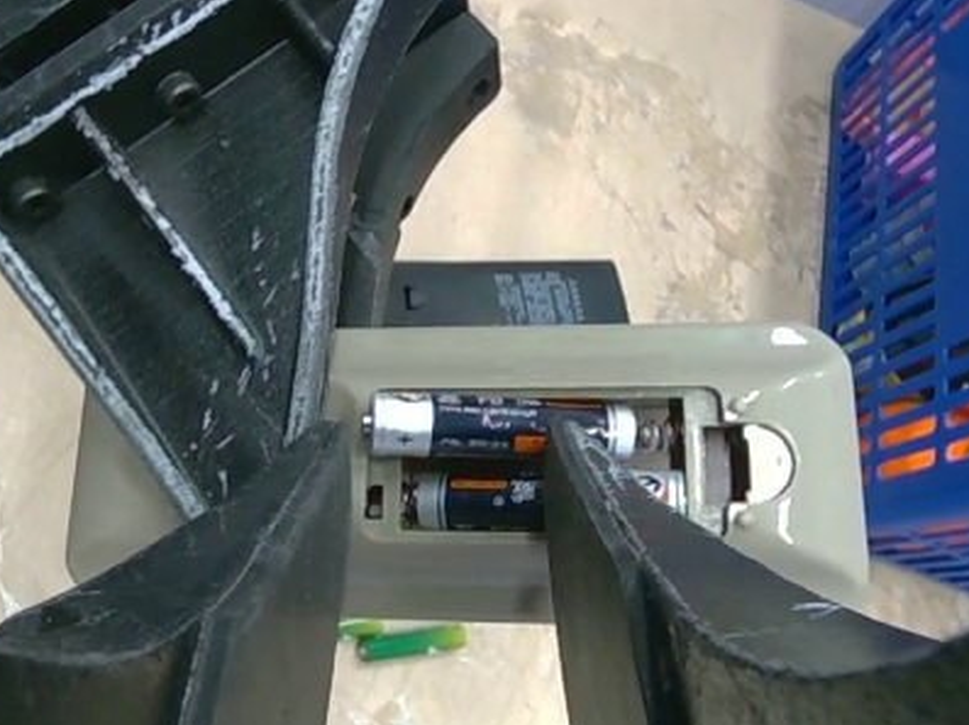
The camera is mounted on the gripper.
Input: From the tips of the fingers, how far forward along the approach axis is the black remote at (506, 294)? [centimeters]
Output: The black remote at (506, 294) is 21.8 centimeters ahead.
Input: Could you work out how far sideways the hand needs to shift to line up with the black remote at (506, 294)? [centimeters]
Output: Just about 2.7 centimeters right.
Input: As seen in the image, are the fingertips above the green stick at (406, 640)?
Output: Yes.
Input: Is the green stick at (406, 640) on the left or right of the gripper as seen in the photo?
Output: Left!
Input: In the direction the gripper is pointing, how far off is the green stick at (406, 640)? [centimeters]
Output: Roughly 6.7 centimeters.
